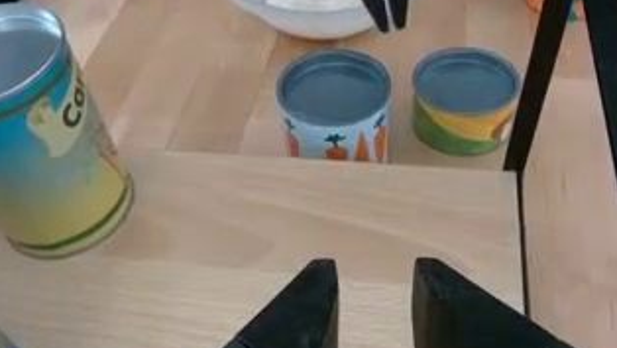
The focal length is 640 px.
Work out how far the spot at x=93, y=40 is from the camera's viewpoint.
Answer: 50.3 centimeters
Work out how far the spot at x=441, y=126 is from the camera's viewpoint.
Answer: 37.6 centimeters
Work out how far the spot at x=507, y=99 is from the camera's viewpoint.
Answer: 36.8 centimeters
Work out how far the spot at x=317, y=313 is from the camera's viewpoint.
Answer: 8.2 centimeters
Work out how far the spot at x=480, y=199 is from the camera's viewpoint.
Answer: 30.6 centimeters
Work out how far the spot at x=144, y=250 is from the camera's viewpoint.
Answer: 30.4 centimeters
